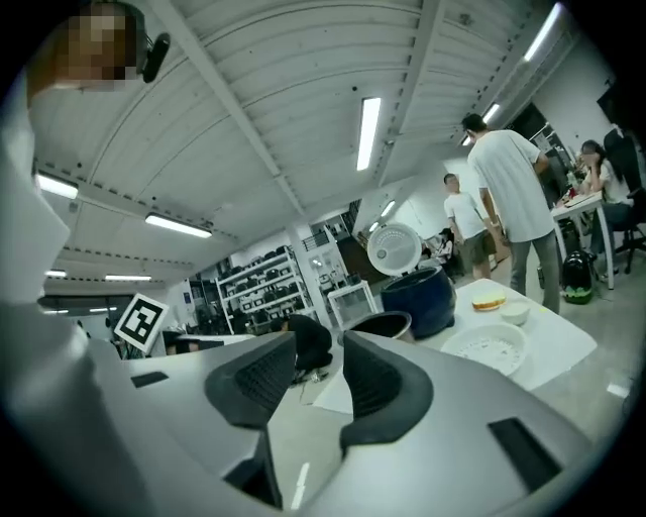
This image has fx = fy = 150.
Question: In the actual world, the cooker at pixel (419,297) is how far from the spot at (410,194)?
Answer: 4.64 metres.

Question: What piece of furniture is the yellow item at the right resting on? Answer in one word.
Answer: Table

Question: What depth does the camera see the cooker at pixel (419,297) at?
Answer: 0.44 metres.

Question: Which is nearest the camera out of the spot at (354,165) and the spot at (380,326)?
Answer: The spot at (380,326).

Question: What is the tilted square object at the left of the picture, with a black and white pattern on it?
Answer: A square fiducial marker

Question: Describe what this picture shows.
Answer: A wide-angle view from a gripper in a large workshop-like room shows two dark gripper fingers in front, a dark blue rounded appliance with its lid open, a white table, shelves and several people in the background.

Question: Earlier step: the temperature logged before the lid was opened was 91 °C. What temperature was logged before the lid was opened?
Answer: The temperature logged before the lid was opened was 91 °C.

